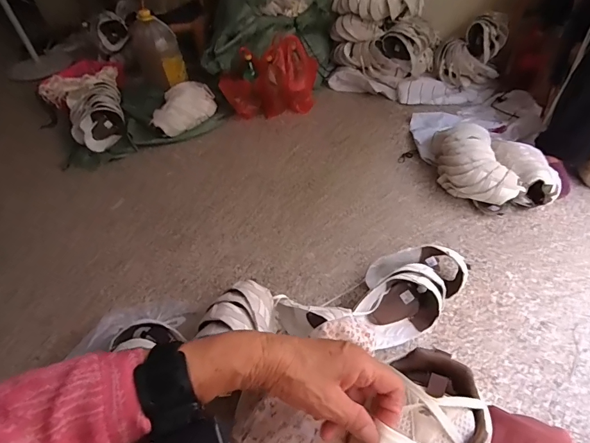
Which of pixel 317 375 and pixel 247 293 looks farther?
pixel 247 293

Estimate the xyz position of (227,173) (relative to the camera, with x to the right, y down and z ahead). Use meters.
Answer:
(-0.237, -0.169, 1.369)

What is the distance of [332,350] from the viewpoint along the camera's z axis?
0.313 m

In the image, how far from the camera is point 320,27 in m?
1.720

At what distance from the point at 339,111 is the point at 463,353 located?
1.135 meters

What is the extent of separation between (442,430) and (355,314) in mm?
540

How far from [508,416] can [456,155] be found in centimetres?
88.2

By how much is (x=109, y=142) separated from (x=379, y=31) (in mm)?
1235

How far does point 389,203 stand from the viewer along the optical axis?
1.221 m

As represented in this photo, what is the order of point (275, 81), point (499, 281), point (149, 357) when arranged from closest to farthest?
point (149, 357)
point (499, 281)
point (275, 81)

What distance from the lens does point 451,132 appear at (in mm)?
1197

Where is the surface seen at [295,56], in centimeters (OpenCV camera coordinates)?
(0.6, -69.4, 161.6)

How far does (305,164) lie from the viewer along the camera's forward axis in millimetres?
1393

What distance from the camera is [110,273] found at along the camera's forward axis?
1085mm

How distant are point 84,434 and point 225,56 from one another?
164.8 centimetres

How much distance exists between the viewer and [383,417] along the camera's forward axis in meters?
0.314

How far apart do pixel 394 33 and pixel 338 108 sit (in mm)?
449

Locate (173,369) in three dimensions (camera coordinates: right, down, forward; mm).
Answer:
(-88, 108, 284)

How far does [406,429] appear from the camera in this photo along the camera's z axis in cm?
33.7

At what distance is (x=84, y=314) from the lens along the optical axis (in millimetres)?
1007

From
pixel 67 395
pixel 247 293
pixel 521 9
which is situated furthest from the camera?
pixel 521 9

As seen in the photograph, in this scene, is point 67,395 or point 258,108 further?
point 258,108
